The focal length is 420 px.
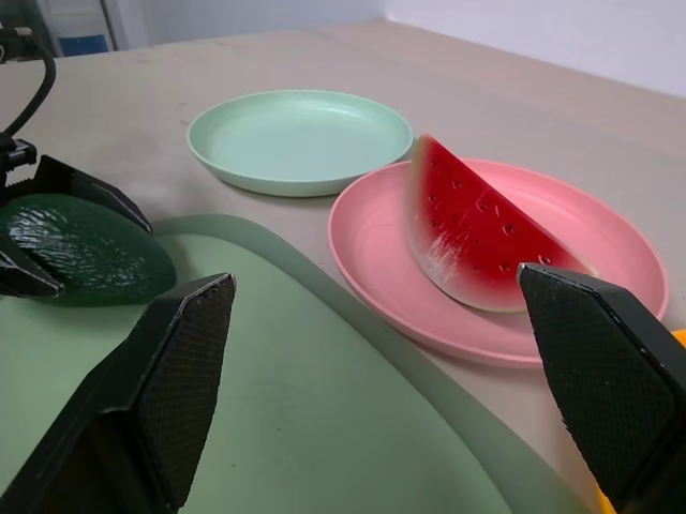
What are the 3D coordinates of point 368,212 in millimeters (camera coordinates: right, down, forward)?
(20, -29, 276)

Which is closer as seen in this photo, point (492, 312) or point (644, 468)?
point (644, 468)

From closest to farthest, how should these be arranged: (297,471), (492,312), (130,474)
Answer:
(130,474), (297,471), (492,312)

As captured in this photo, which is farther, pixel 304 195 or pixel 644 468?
pixel 304 195

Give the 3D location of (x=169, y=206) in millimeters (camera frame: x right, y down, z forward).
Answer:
(-116, -35, 293)

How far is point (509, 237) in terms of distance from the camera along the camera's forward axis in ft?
0.687

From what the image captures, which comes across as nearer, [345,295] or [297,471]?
[297,471]

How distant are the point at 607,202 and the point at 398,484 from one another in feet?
0.858

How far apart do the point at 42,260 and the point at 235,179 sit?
0.139m

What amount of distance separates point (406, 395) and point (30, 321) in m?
0.181

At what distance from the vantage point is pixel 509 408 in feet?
0.585

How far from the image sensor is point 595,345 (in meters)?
0.073

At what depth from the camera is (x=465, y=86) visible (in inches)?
20.46

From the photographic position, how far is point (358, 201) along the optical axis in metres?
0.279

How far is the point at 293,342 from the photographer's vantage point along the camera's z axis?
0.203 m

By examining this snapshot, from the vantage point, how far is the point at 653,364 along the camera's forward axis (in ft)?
0.202

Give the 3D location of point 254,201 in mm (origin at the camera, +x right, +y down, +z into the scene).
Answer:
(-58, -39, 298)

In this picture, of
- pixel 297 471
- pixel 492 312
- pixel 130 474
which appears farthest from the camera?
pixel 492 312

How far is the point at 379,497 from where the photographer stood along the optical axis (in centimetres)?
15.0

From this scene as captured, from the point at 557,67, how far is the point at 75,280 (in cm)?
65.5

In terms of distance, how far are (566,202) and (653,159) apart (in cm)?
15.8

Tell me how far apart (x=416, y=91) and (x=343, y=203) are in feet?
0.959

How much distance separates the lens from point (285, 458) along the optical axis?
0.160 metres
